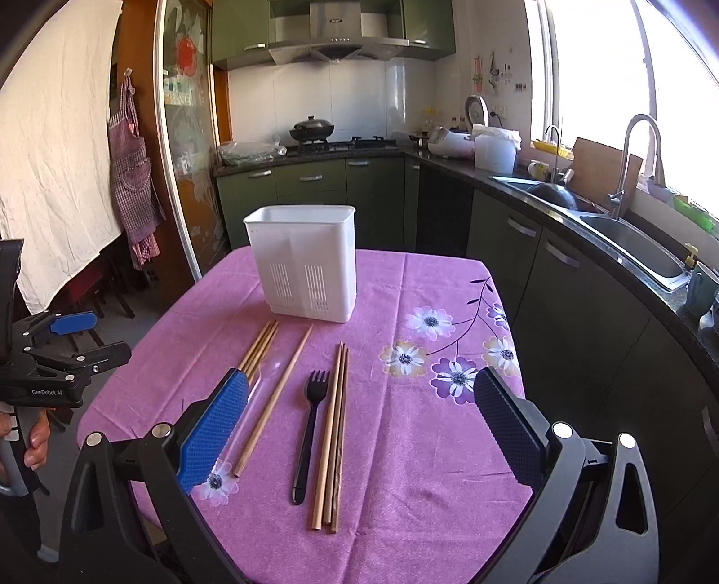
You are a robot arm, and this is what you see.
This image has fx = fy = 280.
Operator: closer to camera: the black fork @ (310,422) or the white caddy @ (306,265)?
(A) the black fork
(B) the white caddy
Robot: (A)
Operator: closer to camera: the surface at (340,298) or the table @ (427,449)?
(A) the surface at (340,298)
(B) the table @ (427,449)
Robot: (B)
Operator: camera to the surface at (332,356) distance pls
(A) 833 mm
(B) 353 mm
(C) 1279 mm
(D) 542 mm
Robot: (B)
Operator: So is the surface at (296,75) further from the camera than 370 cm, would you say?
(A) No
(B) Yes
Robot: (A)
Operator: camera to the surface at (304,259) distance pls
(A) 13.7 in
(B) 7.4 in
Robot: (A)
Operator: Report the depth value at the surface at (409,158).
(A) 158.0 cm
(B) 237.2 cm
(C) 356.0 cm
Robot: (A)
